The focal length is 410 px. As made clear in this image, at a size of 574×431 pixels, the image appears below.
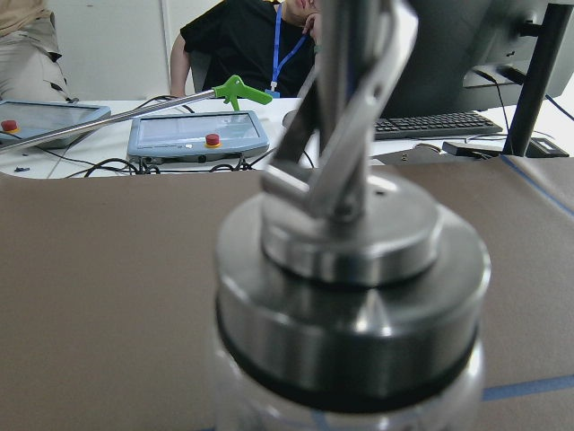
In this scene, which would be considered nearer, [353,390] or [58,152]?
[353,390]

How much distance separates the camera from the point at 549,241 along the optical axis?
19.74 inches

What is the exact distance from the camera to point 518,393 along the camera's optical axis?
32.2 cm

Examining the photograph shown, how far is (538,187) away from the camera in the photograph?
61.8cm

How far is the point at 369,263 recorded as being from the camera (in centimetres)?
14.7

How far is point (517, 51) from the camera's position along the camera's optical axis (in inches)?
30.13

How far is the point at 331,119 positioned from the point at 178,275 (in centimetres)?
31.7

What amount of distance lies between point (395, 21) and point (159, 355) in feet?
1.00

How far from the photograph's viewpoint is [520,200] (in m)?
0.58

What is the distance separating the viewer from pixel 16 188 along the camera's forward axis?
0.55m

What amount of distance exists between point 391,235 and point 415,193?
3.4 centimetres

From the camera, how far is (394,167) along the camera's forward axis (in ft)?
2.15

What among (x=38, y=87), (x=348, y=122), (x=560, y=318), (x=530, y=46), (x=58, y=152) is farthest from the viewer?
(x=38, y=87)

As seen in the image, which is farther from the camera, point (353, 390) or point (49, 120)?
point (49, 120)

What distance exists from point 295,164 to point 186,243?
1.090 feet

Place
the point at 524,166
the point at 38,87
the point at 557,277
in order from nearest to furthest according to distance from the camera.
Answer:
the point at 557,277 < the point at 524,166 < the point at 38,87

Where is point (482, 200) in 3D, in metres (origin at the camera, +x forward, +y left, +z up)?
(0.580, -0.273, 0.019)

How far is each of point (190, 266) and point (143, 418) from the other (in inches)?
6.62

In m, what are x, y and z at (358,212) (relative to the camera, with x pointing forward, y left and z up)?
(0.161, -0.027, 0.001)

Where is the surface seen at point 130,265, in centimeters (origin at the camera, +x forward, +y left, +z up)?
(43.2, 16.4, -5.3)

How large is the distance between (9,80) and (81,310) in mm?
1218

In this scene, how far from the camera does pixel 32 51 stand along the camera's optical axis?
132.5 centimetres

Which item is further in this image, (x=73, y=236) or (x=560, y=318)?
(x=73, y=236)
